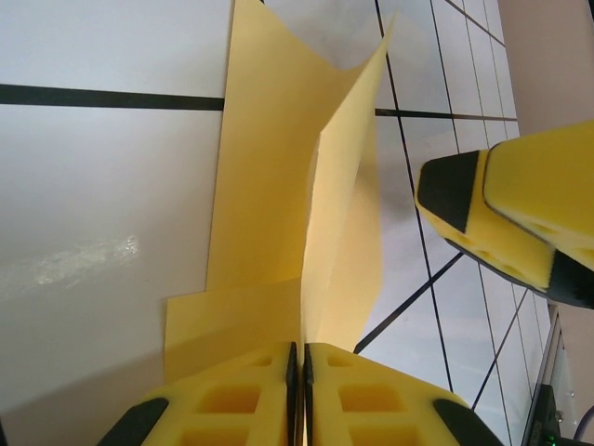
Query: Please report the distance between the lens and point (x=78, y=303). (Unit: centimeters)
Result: 7.7 cm.
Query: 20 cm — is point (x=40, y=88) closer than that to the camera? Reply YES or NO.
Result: YES
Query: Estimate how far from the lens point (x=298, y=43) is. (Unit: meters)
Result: 0.145 m.
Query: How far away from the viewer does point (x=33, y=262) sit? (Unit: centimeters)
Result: Maybe 7.2 cm.
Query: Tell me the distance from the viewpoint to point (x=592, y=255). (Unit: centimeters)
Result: It's about 8.6 cm away.
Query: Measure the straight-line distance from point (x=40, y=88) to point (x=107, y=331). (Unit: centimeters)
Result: My estimate is 5.4 cm.
